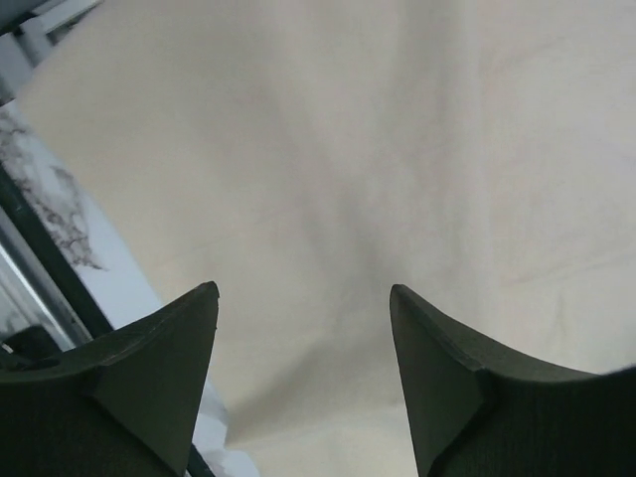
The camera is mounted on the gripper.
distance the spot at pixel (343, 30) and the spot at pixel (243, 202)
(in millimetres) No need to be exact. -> 120
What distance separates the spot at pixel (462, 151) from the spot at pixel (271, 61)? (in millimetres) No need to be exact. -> 130
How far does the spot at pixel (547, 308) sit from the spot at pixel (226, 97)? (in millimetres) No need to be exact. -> 257
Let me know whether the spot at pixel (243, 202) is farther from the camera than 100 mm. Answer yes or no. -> Yes
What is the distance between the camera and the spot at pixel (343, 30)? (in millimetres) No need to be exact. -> 229
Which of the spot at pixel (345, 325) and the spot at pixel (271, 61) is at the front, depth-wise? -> spot at pixel (271, 61)
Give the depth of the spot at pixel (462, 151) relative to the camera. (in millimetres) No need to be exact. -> 245
